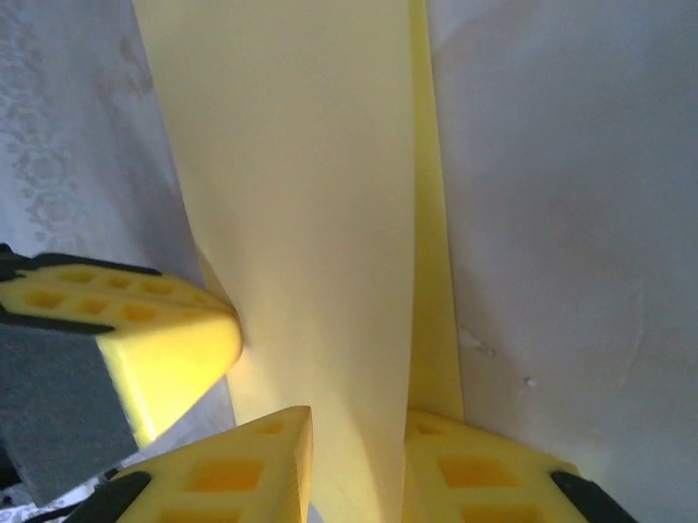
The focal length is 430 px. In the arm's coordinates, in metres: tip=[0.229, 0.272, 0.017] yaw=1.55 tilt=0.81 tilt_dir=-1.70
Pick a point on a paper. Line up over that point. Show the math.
Paper: at (285, 97)
Spot straight below the gripper: (375, 411)
Error right in the image: about -0.028 m
Error up in the image: about 0.067 m
Image right, in the arm's axes = (cos(yaw), sin(yaw)) = (cos(1.55), sin(1.55)) = (0.021, 1.000)
Image up, in the arm's axes = (-sin(yaw), cos(yaw)) = (-1.000, 0.021)
Move = error right * image right + error up * image up = -0.028 * (0.021, 1.000) + 0.067 * (-1.000, 0.021) = (-0.068, -0.027) m
New position = tip + move = (0.229, 0.272) + (-0.068, -0.027) = (0.161, 0.245) m
Length of the move = sqrt((-0.068)^2 + (-0.027)^2) = 0.073 m
Lined up before moving (within 0.02 m)? 0.073 >= 0.02, so no
